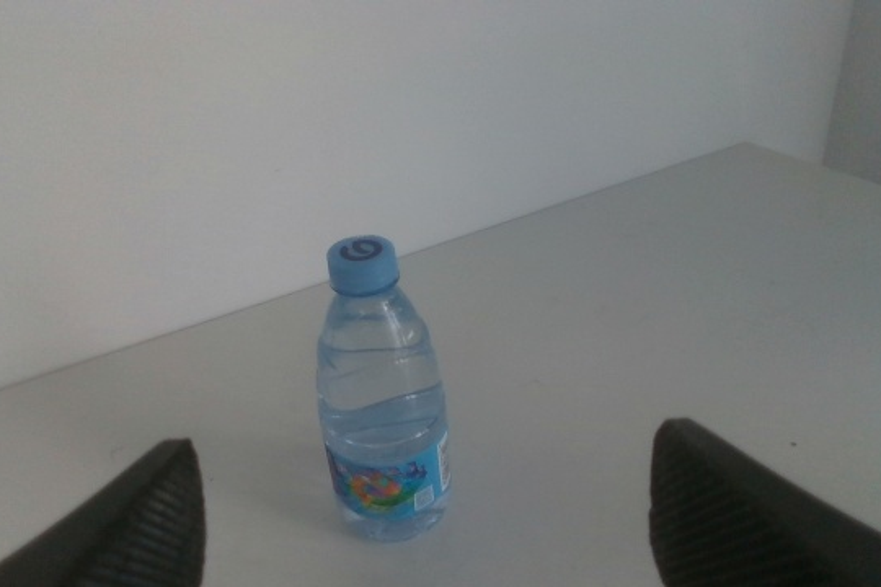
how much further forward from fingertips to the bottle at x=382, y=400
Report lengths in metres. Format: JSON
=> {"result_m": 0.208}
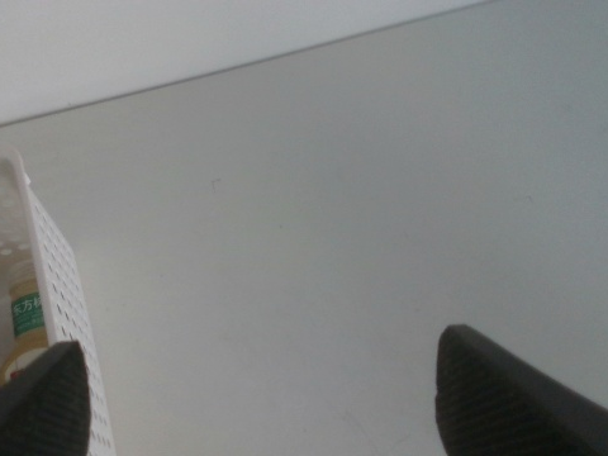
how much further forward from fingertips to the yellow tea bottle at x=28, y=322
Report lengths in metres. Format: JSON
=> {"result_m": 0.281}
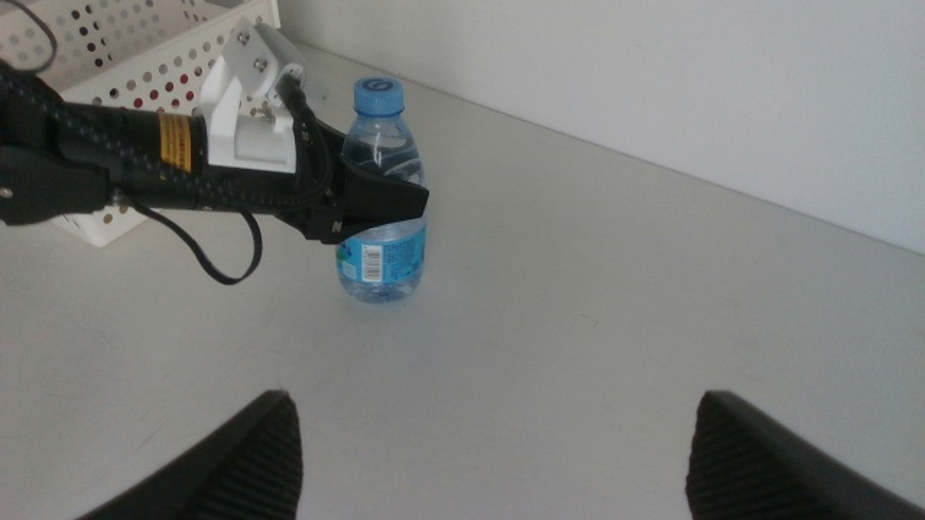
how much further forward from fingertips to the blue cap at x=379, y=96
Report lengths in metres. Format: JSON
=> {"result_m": 0.305}
